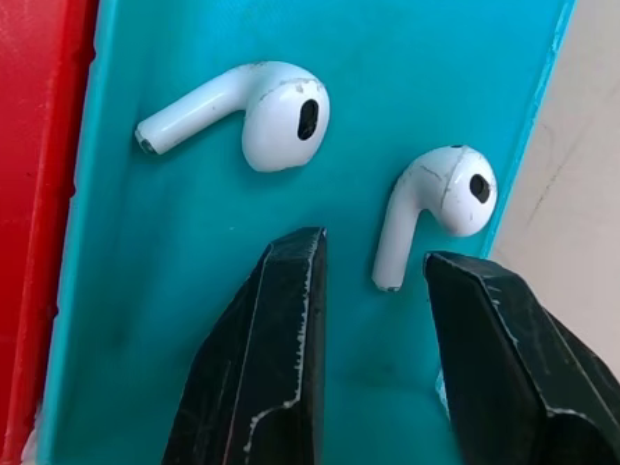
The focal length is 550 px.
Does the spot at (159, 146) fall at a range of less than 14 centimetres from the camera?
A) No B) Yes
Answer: B
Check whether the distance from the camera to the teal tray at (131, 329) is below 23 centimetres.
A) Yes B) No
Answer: A
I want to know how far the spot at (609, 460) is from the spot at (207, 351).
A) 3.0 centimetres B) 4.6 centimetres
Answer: B
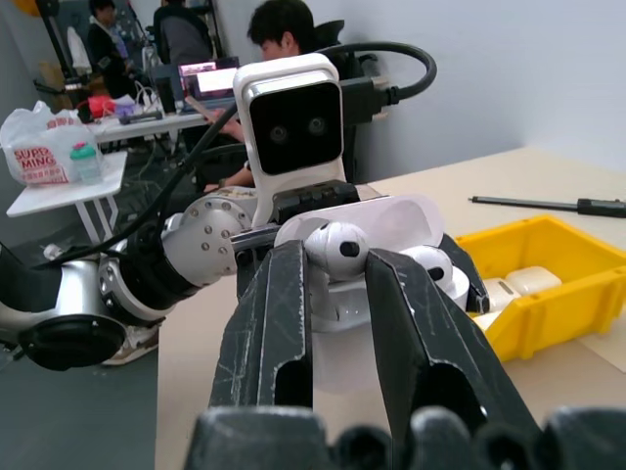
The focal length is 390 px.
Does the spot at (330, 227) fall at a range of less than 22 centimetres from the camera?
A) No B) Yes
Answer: B
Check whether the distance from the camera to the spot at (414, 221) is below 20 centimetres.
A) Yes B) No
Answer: A
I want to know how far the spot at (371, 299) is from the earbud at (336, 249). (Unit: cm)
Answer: 1.7 centimetres
